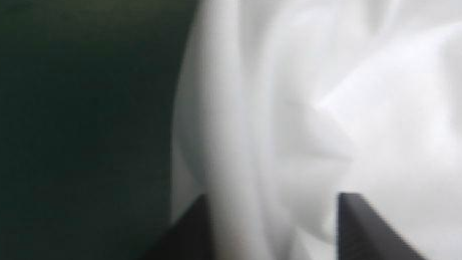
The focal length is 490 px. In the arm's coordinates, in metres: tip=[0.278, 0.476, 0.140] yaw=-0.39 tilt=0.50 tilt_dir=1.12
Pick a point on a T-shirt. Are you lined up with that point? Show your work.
T-shirt: at (404, 81)
Going straight down, the gripper lands at: (272, 214)
Offset right in the image: about 0.048 m
Offset up in the image: about 0.046 m
Image right, in the arm's axes = (cos(yaw), sin(yaw)) = (cos(-0.39), sin(-0.39)) = (0.925, -0.380)
Image up, in the arm's axes = (-sin(yaw), cos(yaw)) = (0.380, 0.925)
Move = offset right * image right + offset up * image up = 0.048 * (0.925, -0.380) + 0.046 * (0.380, 0.925) = (0.062, 0.024) m
Target = tip + move = (0.278, 0.476) + (0.062, 0.024) = (0.340, 0.500) m
Distance to move = sqrt(0.062^2 + 0.024^2) = 0.066 m
Lined up (within 0.02 m)? 0.066 >= 0.02, so no
